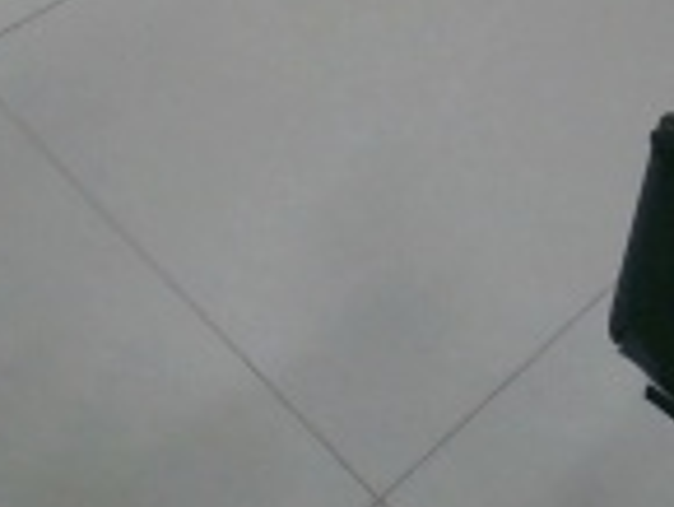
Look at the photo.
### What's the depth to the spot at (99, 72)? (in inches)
The spot at (99, 72) sits about 6.3 in away.

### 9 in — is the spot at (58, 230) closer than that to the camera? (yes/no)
yes

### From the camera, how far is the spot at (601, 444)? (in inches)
It's 5.8 in away.

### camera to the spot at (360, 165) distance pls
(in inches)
It's about 6.4 in away.

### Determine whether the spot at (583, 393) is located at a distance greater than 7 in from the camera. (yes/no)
no

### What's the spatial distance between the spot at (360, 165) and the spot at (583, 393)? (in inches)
approx 1.8 in

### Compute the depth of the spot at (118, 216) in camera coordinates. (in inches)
Estimated at 5.8 in.

